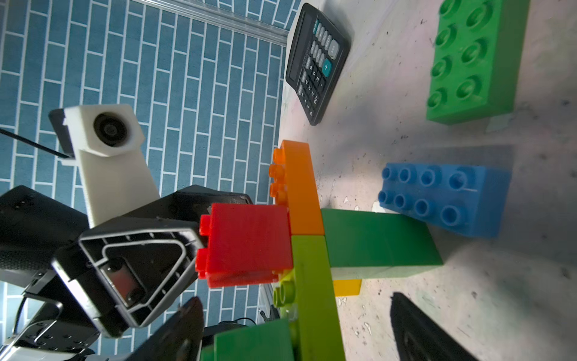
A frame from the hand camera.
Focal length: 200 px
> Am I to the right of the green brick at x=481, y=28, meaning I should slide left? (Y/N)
N
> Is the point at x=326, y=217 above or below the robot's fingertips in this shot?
above
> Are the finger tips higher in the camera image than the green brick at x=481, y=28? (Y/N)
N
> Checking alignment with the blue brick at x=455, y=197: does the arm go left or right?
right
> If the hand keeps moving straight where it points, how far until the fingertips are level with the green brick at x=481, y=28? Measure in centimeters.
6
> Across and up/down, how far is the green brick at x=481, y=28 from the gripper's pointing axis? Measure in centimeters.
9 right, 11 up
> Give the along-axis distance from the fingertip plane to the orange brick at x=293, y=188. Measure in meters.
0.05
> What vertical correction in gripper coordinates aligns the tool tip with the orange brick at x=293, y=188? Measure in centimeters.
3 up
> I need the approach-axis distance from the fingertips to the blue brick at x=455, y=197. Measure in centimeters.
3
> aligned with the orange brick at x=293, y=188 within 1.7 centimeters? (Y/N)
N
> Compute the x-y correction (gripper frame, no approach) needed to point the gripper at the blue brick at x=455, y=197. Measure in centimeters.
8 right, 4 up
